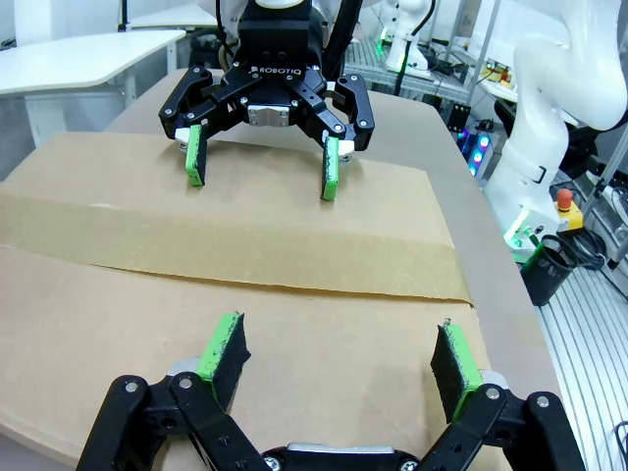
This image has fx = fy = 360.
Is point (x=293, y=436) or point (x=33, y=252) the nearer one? Point (x=293, y=436)
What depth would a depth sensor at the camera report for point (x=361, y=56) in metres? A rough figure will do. 1.58 m
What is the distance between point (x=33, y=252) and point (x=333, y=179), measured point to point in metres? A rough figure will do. 0.19 m
